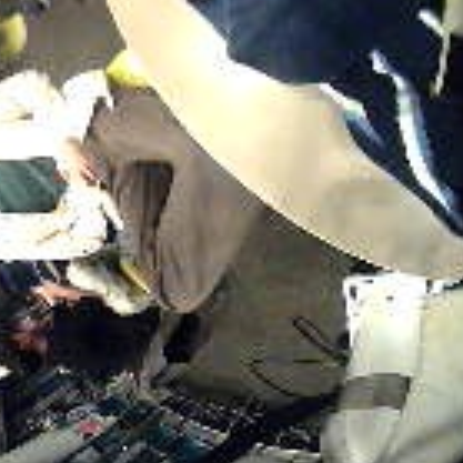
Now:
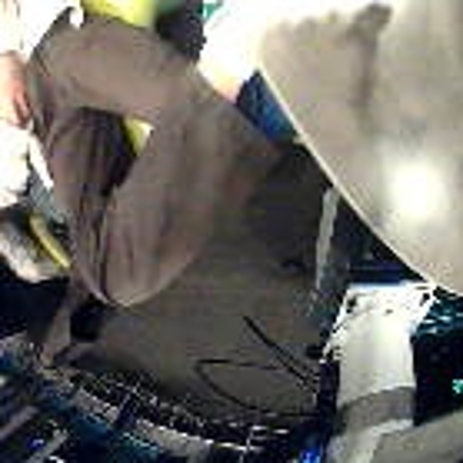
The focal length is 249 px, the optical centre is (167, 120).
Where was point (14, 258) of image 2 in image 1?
[110, 295]
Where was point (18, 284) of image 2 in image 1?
[115, 318]
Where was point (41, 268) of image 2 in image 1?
[135, 301]
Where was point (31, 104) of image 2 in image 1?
[94, 170]
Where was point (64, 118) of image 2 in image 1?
[122, 173]
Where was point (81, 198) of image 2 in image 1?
[141, 232]
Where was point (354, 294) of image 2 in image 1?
[351, 286]
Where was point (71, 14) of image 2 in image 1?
[105, 101]
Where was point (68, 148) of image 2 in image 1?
[129, 196]
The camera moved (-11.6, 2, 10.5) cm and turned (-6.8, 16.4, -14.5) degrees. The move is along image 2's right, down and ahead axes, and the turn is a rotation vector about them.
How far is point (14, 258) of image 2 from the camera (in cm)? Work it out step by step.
In image 1: (110, 295)
Lens distortion: too large to triangulate
Estimated depth ≈ 83.6 cm
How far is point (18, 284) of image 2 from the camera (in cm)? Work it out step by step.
In image 1: (115, 318)
Lens distortion: too large to triangulate
Estimated depth ≈ 83.2 cm
